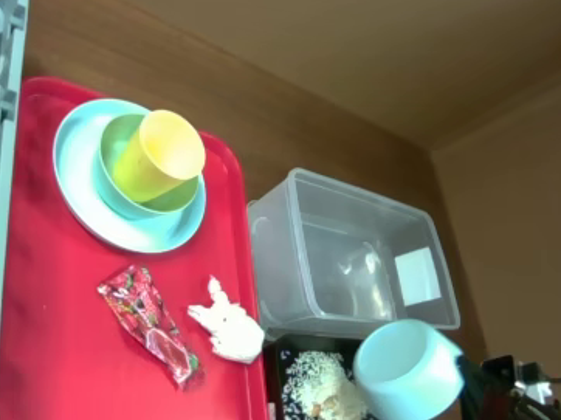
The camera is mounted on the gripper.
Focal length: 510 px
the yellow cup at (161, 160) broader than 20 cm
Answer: no
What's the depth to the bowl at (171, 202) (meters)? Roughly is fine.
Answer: 0.53
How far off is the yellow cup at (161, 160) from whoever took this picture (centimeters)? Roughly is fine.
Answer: 48
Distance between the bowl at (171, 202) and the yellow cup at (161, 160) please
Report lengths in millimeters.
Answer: 60
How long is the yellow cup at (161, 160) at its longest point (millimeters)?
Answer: 95
